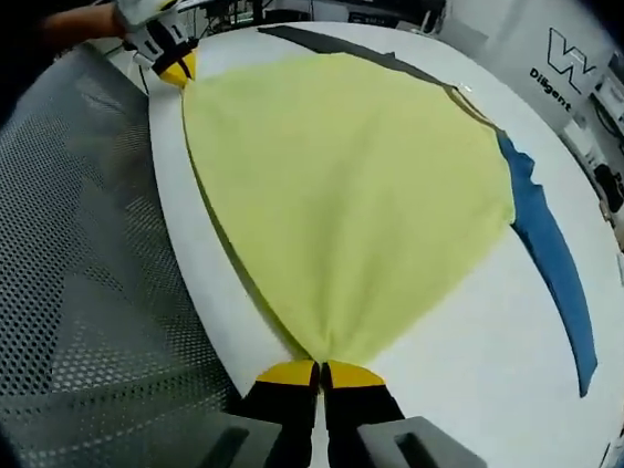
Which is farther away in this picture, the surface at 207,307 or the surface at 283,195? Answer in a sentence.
The surface at 283,195 lies farther out.
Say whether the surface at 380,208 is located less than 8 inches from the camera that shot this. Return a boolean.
true
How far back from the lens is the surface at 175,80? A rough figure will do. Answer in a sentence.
I'd estimate 9 inches.
